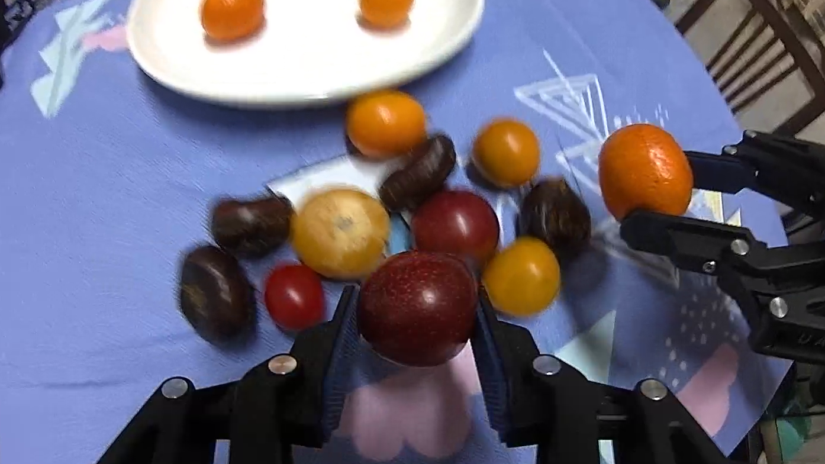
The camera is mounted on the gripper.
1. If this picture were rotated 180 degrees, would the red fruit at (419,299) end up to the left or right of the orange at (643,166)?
Right
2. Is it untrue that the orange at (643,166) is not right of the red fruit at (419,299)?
Yes
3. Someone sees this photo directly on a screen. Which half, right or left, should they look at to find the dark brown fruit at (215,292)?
Left
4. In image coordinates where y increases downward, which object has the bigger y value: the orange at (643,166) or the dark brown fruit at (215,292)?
The dark brown fruit
